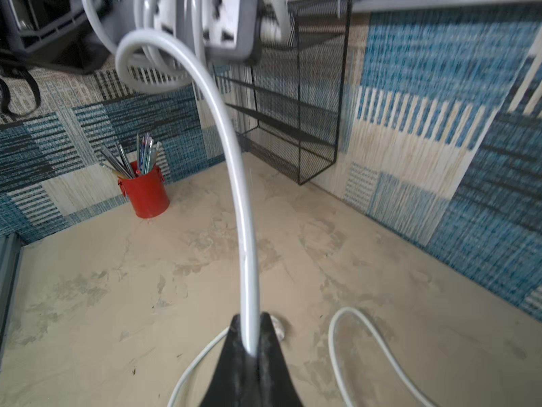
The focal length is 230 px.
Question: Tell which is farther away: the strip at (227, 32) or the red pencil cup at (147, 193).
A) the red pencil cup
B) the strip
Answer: A

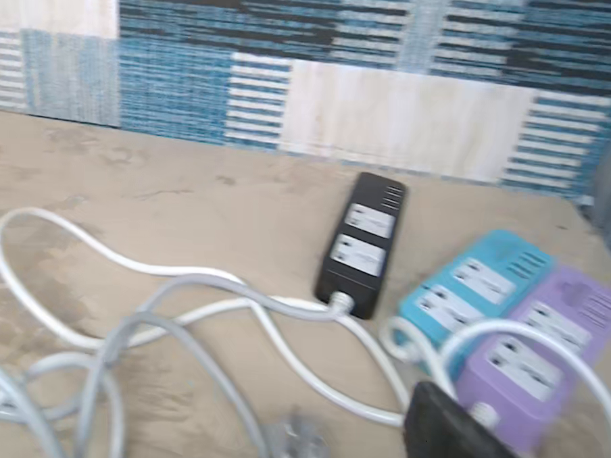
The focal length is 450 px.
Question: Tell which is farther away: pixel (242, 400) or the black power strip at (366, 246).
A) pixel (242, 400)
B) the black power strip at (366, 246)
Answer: B

